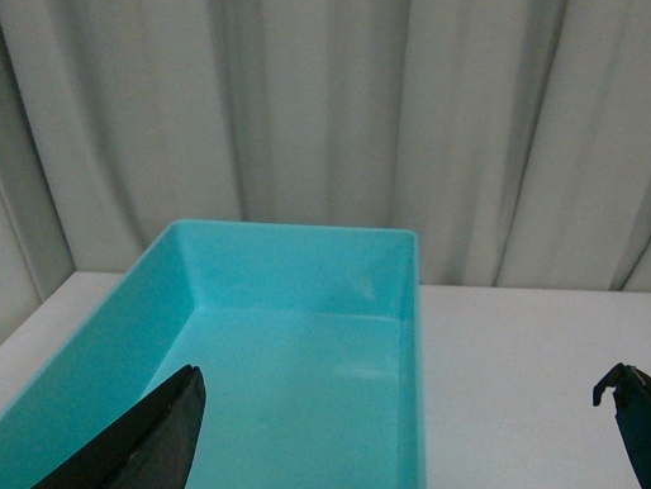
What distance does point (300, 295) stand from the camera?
1.717 ft

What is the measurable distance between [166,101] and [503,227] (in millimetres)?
360

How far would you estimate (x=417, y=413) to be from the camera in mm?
282

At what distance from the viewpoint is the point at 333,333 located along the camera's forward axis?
19.84 inches

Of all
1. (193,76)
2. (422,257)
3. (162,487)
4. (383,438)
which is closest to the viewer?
(162,487)

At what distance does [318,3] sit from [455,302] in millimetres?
330

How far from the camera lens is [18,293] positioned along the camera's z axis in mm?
530

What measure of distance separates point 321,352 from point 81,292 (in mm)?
298

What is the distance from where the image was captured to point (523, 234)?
527 mm

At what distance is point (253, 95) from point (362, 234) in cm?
16.9

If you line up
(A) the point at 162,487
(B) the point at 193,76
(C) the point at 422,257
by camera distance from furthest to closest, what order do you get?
1. (C) the point at 422,257
2. (B) the point at 193,76
3. (A) the point at 162,487

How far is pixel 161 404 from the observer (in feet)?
0.278

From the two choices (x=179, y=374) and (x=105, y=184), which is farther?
(x=105, y=184)

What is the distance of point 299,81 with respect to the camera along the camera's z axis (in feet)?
1.525

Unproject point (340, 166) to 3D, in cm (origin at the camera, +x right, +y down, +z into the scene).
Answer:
(1.5, -7.8, 51.1)

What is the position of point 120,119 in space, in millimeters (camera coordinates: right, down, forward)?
(-199, -122, 509)

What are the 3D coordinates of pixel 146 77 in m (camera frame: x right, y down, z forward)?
(-0.167, -0.155, 0.485)

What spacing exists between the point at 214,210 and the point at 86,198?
0.444 ft

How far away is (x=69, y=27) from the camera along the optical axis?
0.462 metres

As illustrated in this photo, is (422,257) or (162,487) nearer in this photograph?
(162,487)

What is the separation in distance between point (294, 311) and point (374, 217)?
0.429 ft

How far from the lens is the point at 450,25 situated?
424mm

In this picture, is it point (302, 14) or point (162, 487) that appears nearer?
point (162, 487)
